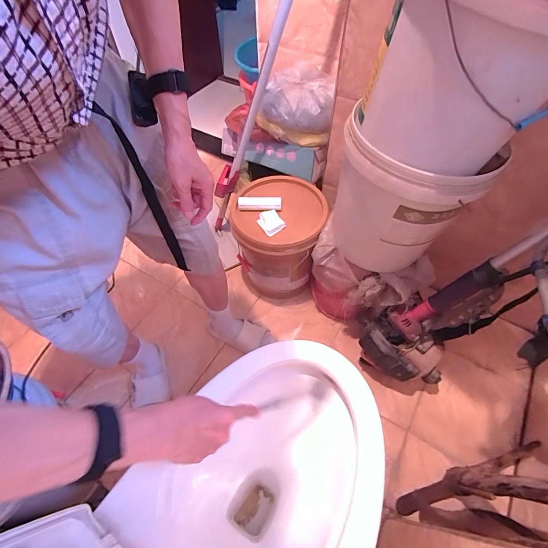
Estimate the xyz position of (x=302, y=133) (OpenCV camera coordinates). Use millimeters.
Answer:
(95, -473, 1049)

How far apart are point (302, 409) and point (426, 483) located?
49.2cm

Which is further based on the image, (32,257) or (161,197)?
(161,197)

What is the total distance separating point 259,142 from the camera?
1.153m

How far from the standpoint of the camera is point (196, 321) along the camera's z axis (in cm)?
114.5

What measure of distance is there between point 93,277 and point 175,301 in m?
0.687

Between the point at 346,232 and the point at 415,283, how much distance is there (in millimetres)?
242

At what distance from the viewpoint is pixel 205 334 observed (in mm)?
1115

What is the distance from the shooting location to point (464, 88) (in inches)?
16.36

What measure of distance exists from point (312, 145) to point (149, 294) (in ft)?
2.698

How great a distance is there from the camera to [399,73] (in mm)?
482

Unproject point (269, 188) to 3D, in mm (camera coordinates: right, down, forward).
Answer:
(-14, -276, 1013)

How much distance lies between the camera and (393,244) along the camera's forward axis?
28.64 inches

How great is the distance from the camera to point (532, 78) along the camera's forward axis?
418 mm

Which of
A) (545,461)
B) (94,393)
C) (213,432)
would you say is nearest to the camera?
(213,432)

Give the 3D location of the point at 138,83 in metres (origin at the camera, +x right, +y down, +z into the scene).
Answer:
(-0.194, -0.272, 0.446)

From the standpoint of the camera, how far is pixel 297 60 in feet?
3.647

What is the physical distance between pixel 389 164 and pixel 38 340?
1.384 metres

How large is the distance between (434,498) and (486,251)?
67.9 cm

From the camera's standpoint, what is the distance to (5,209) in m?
0.421

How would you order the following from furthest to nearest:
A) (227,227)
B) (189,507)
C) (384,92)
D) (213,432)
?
(227,227) > (189,507) > (384,92) > (213,432)

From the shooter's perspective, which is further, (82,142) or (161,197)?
(161,197)

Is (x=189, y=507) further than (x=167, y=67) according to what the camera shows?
Yes
